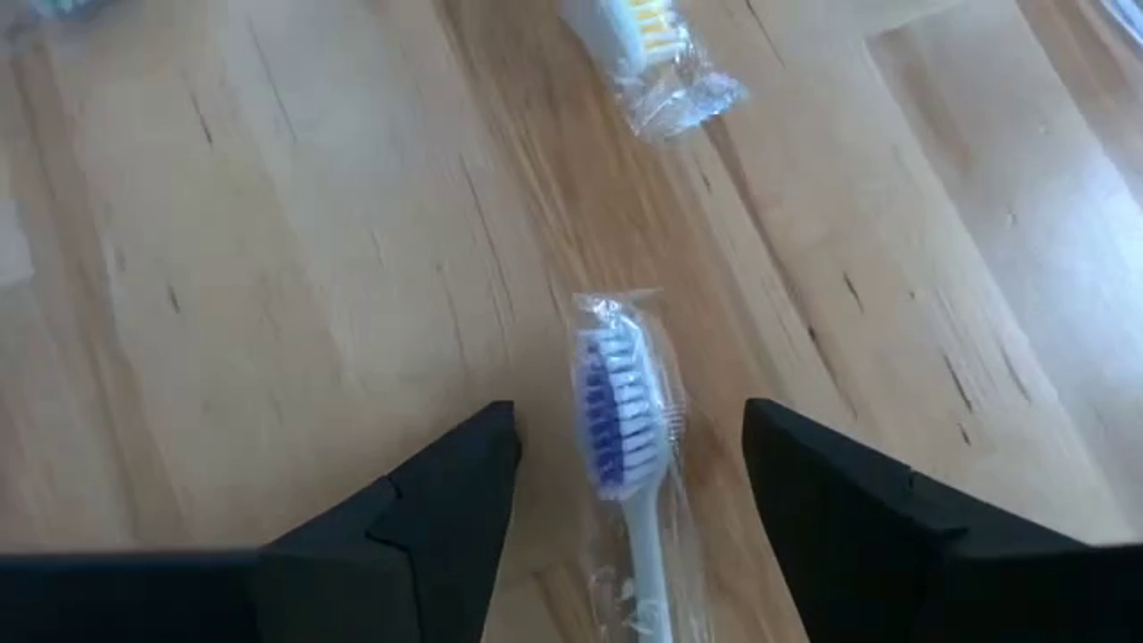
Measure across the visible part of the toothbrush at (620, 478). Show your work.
Physical span ~ 1.1 cm
Endpoints: (594, 480), (664, 477)
Span in the image = sqrt((664 - 594)**2 + (480 - 477)**2) = 70 px
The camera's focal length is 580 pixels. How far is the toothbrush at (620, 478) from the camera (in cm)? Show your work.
Depth = focal length * physical span / span in the image = 580 * 1.1 / 70 = 9.1 cm
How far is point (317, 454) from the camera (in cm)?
8.7
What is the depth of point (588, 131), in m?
0.098
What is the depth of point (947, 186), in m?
0.106
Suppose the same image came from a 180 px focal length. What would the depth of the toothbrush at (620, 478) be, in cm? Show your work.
Depth = focal length * physical span / span in the image = 180 * 1.1 / 70 = 2.8 cm
